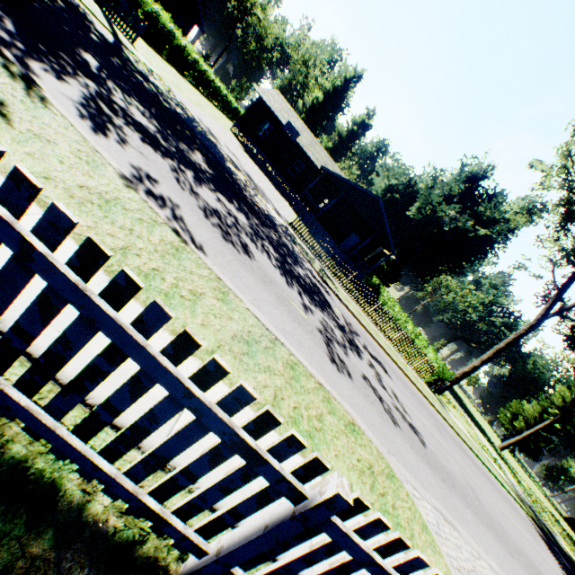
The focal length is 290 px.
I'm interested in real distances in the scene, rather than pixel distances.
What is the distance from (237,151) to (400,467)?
2258cm

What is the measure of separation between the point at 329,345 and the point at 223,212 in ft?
15.5

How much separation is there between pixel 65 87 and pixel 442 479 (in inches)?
493

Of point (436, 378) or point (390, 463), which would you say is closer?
point (390, 463)

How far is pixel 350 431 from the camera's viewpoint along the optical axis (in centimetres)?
506

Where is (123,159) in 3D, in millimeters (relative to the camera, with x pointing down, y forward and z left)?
(-2343, 5262, 3001)

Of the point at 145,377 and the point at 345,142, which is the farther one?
the point at 345,142

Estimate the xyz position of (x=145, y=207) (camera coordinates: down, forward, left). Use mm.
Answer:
(-1239, 4480, 2205)

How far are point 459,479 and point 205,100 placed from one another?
36604 millimetres

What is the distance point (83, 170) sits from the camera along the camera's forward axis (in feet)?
12.4

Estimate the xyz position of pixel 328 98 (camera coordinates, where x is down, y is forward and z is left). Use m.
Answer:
(-38.03, 57.81, -8.22)

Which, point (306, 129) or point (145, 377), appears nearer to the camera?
point (145, 377)

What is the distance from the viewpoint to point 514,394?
7344cm

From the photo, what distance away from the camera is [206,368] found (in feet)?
4.70

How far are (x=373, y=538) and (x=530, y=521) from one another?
2122cm

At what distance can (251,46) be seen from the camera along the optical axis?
60.2m

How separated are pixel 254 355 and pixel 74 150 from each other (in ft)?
12.4

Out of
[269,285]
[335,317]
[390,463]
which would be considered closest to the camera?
[390,463]

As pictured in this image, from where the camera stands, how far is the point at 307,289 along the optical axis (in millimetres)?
10125

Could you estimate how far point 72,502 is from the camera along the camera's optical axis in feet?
5.50

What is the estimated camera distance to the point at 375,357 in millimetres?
11859

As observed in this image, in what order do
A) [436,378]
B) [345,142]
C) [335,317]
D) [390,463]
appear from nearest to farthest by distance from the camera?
[390,463], [335,317], [436,378], [345,142]

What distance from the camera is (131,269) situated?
327 centimetres
